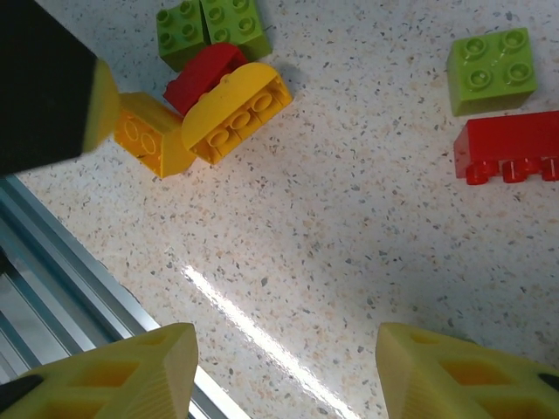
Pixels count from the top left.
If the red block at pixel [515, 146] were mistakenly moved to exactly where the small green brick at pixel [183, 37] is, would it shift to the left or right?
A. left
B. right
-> A. left
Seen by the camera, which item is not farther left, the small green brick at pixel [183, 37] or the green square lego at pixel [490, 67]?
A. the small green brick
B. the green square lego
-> B. the green square lego
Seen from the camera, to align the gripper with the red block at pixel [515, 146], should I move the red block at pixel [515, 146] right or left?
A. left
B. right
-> A. left
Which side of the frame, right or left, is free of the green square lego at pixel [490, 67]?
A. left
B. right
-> A. left
